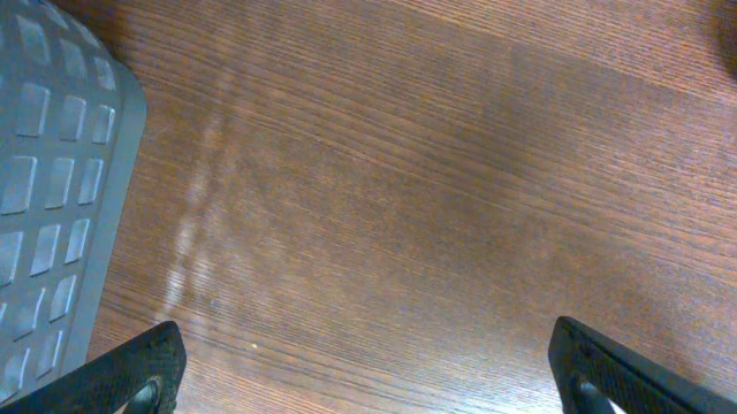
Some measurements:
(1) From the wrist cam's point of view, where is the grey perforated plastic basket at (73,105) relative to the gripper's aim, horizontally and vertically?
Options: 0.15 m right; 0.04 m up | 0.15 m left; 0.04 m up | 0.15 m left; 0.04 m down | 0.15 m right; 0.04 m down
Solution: 0.15 m left; 0.04 m up
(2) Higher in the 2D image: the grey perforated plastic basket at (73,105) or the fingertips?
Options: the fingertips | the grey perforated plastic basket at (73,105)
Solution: the grey perforated plastic basket at (73,105)
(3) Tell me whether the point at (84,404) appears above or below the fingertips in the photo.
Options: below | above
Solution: below
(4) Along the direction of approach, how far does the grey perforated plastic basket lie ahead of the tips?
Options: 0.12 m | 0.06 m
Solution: 0.12 m
